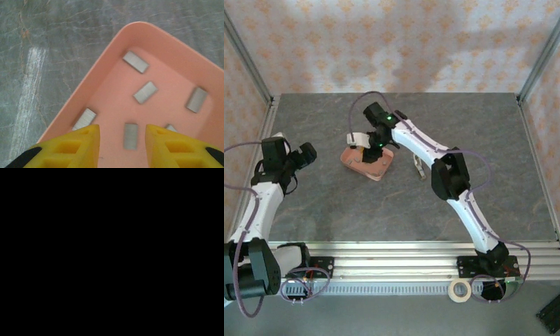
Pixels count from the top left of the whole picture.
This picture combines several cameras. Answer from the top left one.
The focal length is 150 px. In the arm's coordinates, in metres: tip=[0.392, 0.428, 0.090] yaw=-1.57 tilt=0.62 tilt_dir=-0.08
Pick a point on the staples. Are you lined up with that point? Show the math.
Staples: at (145, 92)
Going straight down, the gripper lands at: (119, 119)
Offset right in the picture: about 0.026 m
Offset up in the picture: about 0.027 m
Picture right, in the arm's axes = (cos(yaw), sin(yaw)) = (cos(-1.57), sin(-1.57)) = (0.001, -1.000)
Picture up, in the arm's axes = (-sin(yaw), cos(yaw)) = (1.000, 0.001)
Move = offset right * picture right + offset up * picture up = 0.026 * (0.001, -1.000) + 0.027 * (1.000, 0.001) = (0.027, -0.026) m
Goal = tip + move = (0.392, 0.428) + (0.027, -0.026) = (0.419, 0.402) m
Distance to move = sqrt(0.027^2 + (-0.026)^2) = 0.037 m
Lined up (within 0.02 m)? 0.037 >= 0.02, so no
